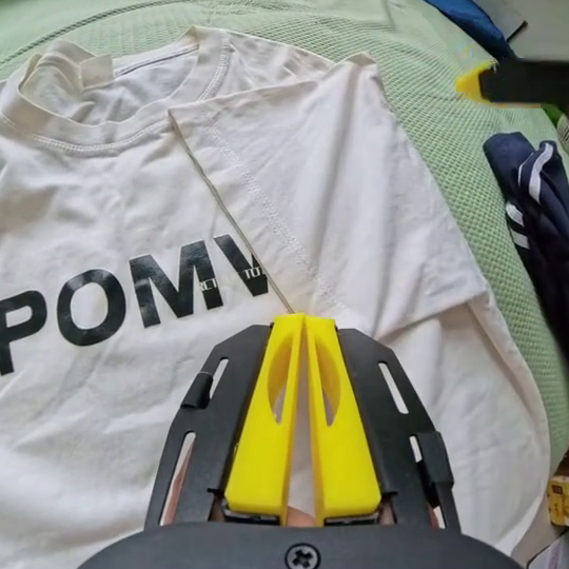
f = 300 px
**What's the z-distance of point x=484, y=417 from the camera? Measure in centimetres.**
It's 18.0 centimetres away.

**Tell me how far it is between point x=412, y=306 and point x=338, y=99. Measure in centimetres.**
Straight line: 19.7 centimetres.

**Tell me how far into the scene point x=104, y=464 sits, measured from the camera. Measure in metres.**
Roughly 0.120 metres from the viewpoint.

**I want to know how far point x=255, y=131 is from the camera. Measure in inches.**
The depth is 8.5 inches.

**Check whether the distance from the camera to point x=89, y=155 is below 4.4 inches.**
no

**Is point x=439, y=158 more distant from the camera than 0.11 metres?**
yes

